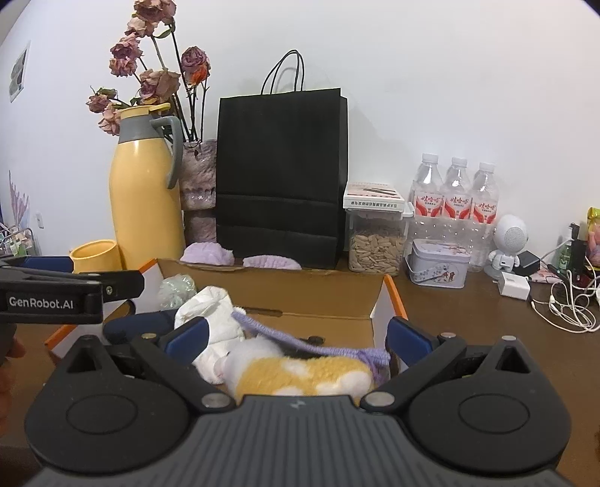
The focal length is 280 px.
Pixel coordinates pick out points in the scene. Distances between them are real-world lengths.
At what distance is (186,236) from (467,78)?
691 millimetres

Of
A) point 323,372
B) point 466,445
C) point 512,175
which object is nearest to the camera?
point 466,445

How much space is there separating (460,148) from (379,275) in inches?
13.95

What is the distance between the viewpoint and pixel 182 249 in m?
0.500

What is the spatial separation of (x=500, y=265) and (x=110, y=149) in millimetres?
1124

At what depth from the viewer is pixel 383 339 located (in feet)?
0.938

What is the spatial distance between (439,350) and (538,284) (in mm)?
572

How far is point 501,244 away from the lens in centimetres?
45.1

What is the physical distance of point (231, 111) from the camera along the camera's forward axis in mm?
480

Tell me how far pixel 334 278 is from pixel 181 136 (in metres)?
0.329

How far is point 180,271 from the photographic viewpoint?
37.1cm

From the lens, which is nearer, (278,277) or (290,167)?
(278,277)

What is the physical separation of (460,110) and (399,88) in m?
0.132

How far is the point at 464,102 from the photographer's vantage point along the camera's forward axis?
1.422ft

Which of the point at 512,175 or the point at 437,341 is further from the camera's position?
the point at 512,175

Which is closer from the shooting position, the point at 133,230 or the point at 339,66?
the point at 133,230

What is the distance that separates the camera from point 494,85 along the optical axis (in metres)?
0.395

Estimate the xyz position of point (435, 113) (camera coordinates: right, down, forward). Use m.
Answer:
(0.273, -0.273, 0.462)

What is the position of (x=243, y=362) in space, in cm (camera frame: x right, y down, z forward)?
(-4.1, 8.3, 19.5)

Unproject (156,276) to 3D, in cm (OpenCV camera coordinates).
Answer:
(-20.3, 3.7, 36.3)

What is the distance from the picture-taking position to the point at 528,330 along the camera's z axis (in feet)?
0.994

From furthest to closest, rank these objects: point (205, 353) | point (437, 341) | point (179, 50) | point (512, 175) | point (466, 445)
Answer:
point (179, 50), point (512, 175), point (205, 353), point (437, 341), point (466, 445)

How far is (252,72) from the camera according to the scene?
534 millimetres
